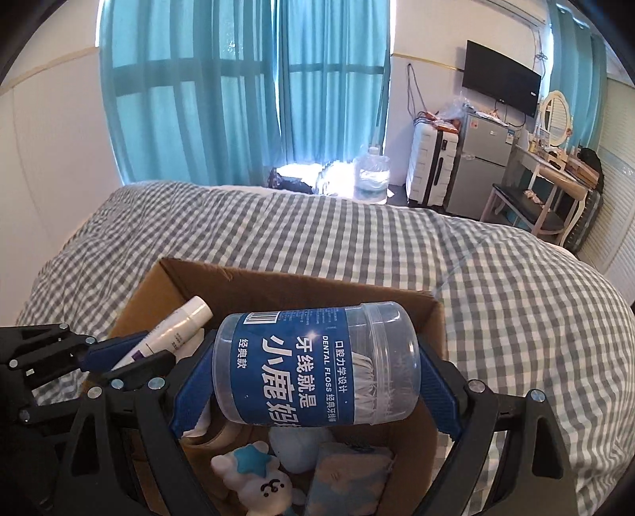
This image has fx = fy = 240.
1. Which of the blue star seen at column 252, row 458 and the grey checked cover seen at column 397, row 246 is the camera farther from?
the grey checked cover
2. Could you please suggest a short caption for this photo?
Gripper handling a jar in a bedroom
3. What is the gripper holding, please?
A clear plastic jar with a blue label
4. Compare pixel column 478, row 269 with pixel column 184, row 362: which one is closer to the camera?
pixel column 184, row 362
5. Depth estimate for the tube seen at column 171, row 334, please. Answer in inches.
about 5.2 in
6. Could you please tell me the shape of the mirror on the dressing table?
The mirror is oval.
